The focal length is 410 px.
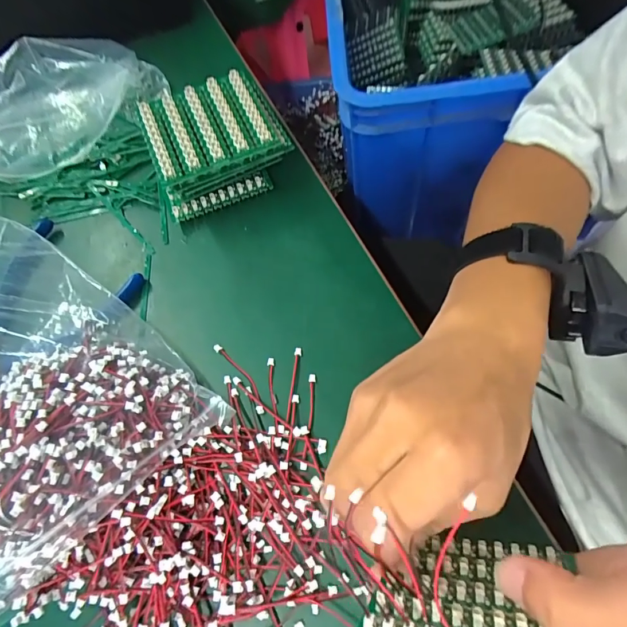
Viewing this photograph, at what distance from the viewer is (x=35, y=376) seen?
0.782 ft

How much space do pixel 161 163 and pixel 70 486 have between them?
8.25 inches

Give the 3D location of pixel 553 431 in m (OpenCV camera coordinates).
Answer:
(0.202, 0.100, 0.349)

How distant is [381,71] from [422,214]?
22.2 centimetres

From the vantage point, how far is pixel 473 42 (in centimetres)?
49.3

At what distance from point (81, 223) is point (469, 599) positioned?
1.186ft

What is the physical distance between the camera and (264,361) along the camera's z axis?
0.277 metres

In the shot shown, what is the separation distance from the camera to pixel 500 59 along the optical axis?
0.500m

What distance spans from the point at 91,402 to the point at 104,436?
2.1 centimetres

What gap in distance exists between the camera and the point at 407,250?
49.2 centimetres

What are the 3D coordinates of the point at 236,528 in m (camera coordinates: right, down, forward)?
(-0.043, 0.120, 0.230)

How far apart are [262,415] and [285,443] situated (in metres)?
0.024

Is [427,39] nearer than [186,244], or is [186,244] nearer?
[186,244]

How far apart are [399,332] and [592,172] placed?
6.48 inches

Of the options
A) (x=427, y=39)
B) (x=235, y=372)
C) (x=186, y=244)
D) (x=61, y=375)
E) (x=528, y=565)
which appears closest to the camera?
(x=528, y=565)

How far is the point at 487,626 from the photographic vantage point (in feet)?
0.506

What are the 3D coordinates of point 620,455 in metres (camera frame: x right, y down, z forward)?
(0.247, 0.115, 0.332)

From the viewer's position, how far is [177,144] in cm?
29.7

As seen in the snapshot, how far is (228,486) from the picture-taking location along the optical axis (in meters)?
0.239

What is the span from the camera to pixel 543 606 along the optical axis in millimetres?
139

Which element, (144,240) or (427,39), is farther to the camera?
(427,39)

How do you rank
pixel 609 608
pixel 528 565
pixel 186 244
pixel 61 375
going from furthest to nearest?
pixel 186 244 > pixel 61 375 > pixel 528 565 > pixel 609 608

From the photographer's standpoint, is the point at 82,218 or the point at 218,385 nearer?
the point at 218,385
